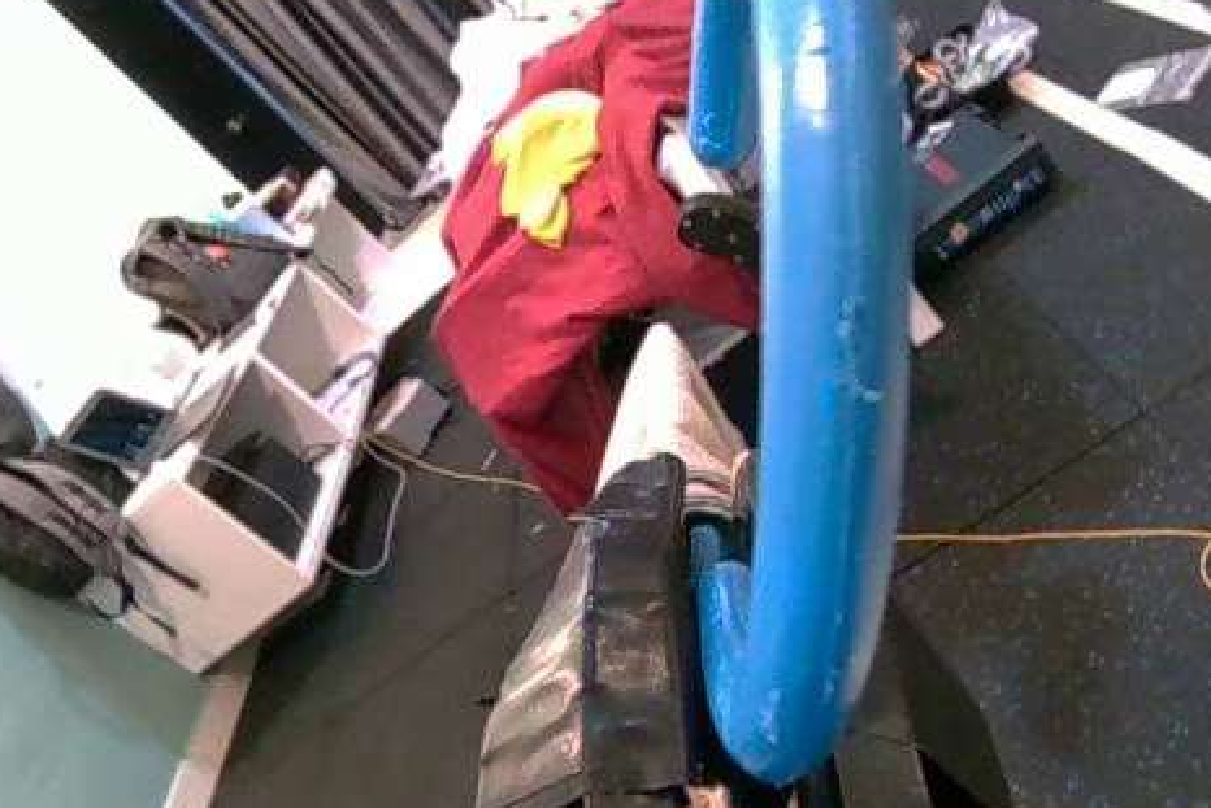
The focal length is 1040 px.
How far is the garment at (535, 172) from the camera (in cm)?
134.0
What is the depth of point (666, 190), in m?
1.122
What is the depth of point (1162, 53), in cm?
140.9
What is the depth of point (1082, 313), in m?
1.195
